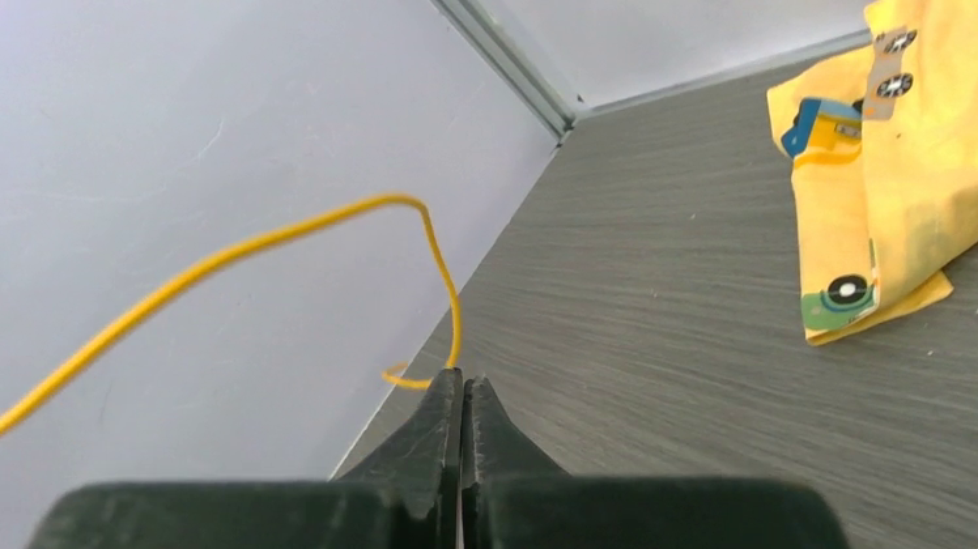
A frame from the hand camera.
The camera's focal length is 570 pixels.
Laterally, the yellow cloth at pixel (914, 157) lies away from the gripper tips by 0.23 meters to the right.
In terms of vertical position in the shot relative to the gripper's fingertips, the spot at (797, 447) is further down.
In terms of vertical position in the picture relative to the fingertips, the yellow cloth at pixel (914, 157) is further up.
